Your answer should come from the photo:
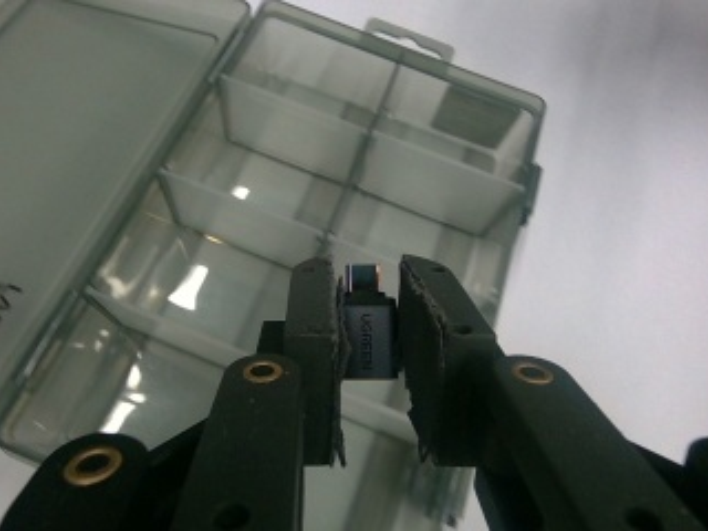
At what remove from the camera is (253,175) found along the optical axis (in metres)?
0.219

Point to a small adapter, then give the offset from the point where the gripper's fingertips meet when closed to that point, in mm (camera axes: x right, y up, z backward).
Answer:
(368, 326), offset (0, -4, 24)

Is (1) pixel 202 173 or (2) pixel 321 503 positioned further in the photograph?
(1) pixel 202 173

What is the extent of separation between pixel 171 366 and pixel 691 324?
230mm

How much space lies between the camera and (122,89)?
0.222 metres

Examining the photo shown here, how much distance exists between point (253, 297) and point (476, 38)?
195mm

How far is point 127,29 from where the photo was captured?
23.2cm

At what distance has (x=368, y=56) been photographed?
21.1 centimetres

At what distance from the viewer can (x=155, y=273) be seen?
19.3cm

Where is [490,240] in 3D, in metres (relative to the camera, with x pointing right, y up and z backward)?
(0.062, 0.012, -0.223)

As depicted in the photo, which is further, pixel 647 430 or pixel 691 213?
pixel 691 213

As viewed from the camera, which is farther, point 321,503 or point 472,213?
point 472,213

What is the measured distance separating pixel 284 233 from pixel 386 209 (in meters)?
0.062

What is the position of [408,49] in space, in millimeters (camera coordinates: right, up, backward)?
(23, 94, -211)

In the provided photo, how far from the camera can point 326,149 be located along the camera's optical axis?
205 millimetres

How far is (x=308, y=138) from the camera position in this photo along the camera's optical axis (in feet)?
0.666

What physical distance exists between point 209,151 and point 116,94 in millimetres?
54

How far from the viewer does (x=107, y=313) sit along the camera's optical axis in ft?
0.543
